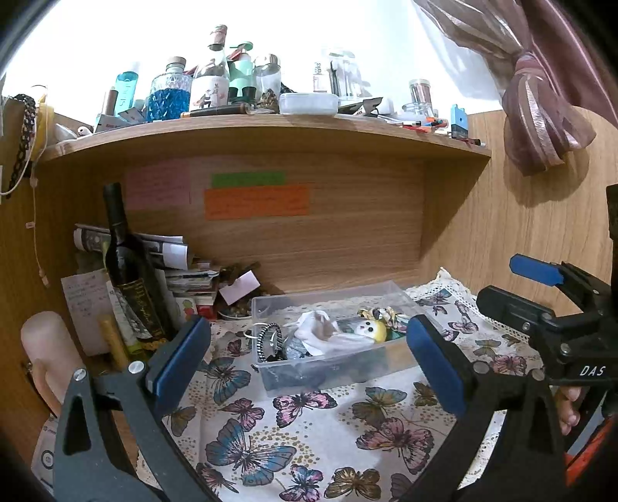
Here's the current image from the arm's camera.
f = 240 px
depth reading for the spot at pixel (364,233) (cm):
53.9
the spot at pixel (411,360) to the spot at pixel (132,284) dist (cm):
39.8
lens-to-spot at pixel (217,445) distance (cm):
17.9
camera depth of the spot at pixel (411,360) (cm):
29.5
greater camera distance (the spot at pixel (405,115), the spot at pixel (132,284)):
spot at pixel (405,115)
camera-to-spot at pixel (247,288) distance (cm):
41.7
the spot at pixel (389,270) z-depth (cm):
58.7
